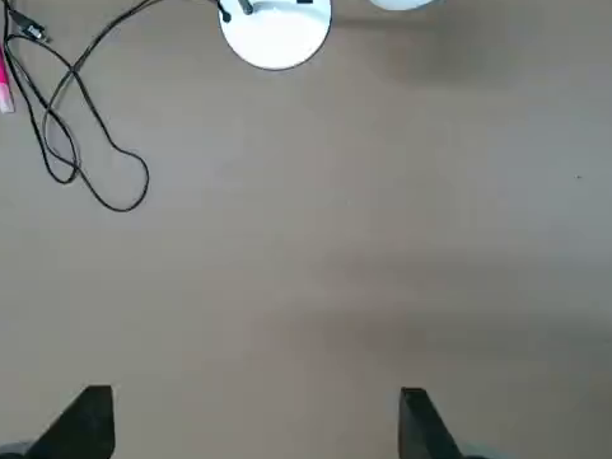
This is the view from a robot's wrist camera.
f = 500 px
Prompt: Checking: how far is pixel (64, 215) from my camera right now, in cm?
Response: 63.7 cm

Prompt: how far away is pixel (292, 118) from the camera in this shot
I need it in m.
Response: 0.637 m

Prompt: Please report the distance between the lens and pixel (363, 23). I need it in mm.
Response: 633 mm

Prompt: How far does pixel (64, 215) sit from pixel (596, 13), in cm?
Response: 73.1 cm

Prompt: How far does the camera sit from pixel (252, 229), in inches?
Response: 25.3 in

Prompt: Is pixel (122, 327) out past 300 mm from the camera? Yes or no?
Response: yes

